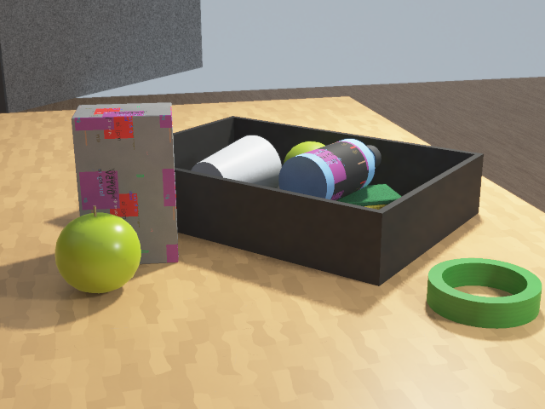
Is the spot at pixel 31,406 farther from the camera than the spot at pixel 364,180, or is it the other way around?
The spot at pixel 364,180.
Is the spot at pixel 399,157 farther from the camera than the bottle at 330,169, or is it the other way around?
The spot at pixel 399,157.
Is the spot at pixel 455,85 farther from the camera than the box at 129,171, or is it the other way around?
The spot at pixel 455,85.
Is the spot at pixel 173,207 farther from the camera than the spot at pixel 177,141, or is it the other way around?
The spot at pixel 177,141.
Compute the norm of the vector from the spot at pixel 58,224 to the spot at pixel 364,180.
Around 0.365 m.
